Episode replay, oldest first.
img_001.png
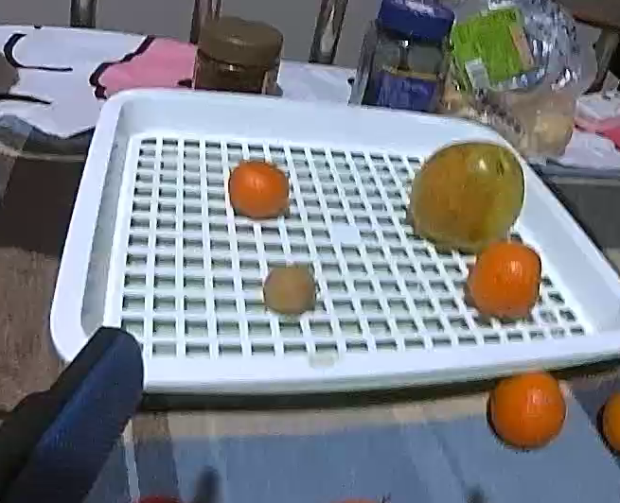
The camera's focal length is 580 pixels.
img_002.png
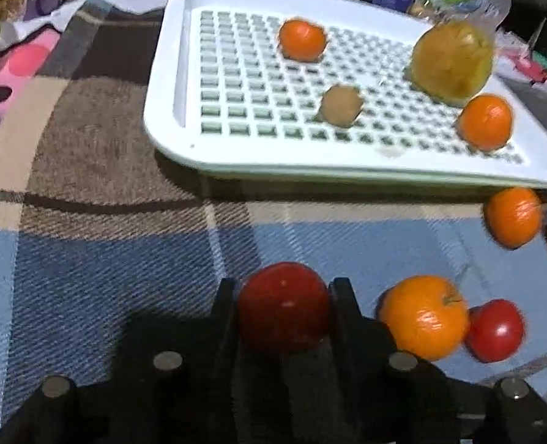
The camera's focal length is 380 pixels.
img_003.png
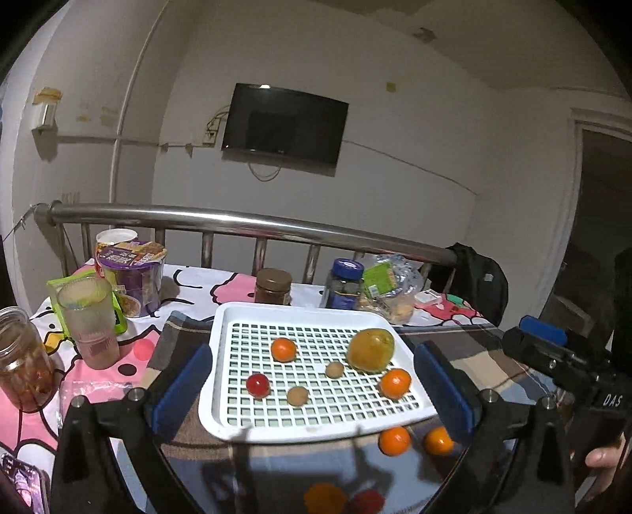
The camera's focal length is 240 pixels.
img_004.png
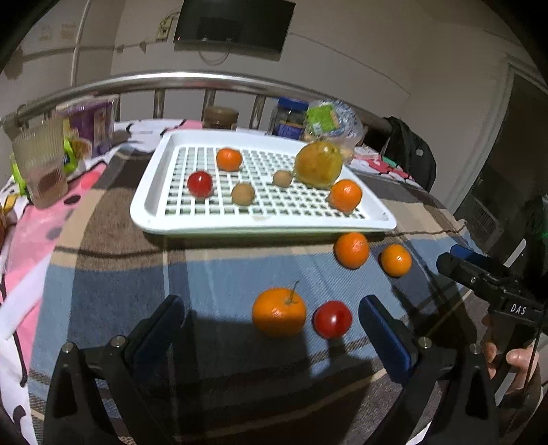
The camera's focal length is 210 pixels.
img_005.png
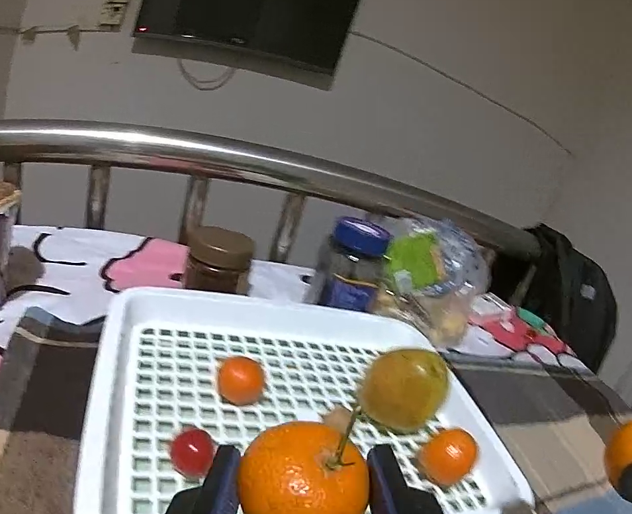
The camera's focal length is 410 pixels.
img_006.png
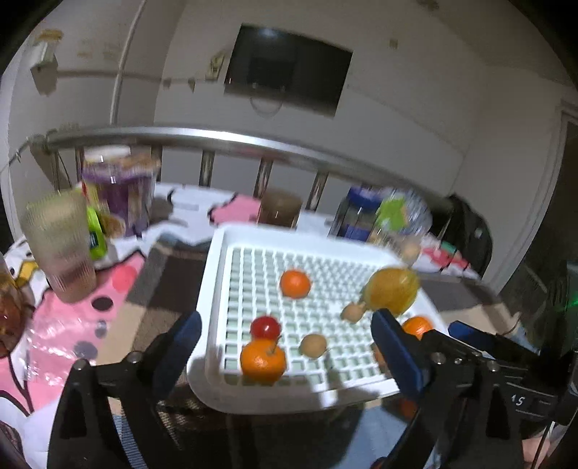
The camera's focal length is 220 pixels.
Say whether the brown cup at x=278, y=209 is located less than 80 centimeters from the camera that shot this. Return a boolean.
true
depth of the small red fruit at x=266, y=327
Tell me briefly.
Close to 19 centimeters.
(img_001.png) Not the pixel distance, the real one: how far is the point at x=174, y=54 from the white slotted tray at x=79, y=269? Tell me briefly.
~36 centimeters
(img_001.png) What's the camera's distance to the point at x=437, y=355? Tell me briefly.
Roughly 26 centimeters.
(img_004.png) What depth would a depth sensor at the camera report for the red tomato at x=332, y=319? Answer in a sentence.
The depth is 14 centimeters.
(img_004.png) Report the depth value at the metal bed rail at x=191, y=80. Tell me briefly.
41 centimeters or so.
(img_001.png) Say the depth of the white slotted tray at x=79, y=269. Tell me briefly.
Estimated at 26 centimeters.
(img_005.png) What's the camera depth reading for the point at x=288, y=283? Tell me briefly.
54 centimeters or so.
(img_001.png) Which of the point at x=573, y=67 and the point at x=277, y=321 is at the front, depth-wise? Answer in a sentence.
The point at x=277, y=321 is closer.
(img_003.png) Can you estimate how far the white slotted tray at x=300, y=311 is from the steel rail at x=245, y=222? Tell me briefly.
About 28 centimeters, straight-line.
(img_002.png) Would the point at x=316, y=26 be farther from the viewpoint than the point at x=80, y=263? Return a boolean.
true
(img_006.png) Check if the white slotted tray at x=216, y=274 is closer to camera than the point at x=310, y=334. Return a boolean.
false
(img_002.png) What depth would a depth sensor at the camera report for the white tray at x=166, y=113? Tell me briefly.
Approximately 16 centimeters.
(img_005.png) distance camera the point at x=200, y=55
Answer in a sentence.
It's about 137 centimeters away.
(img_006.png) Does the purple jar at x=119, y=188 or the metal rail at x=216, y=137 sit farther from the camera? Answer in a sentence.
The metal rail lies farther out.
